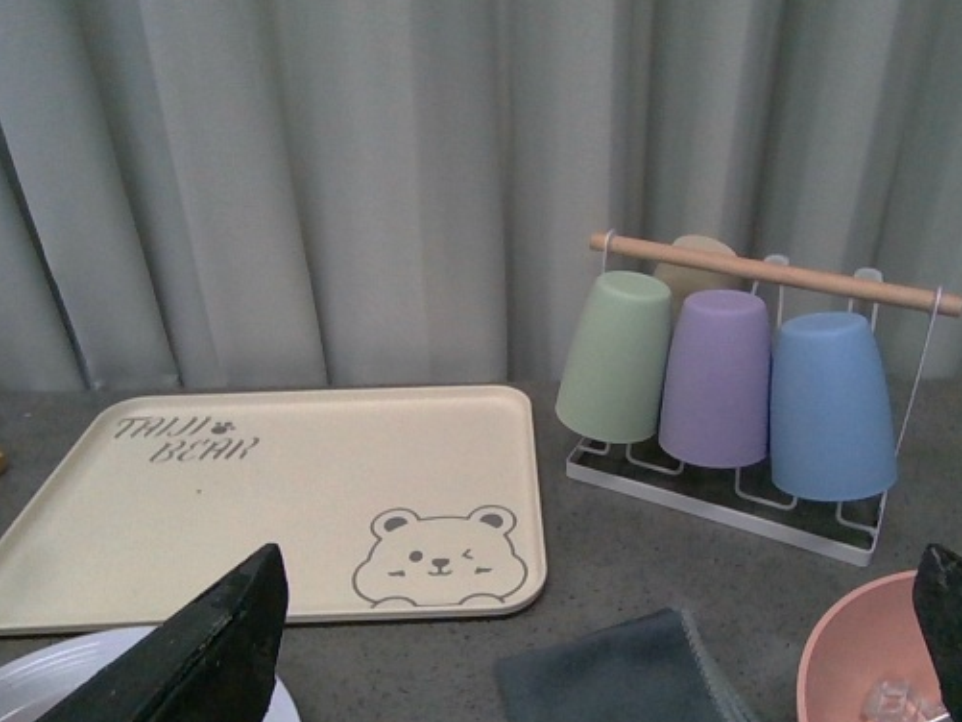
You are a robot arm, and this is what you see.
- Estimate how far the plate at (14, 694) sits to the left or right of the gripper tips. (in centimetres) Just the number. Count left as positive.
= 28
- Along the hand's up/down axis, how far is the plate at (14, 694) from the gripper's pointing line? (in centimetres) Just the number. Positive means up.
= -28
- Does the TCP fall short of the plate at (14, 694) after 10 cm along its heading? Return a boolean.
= true
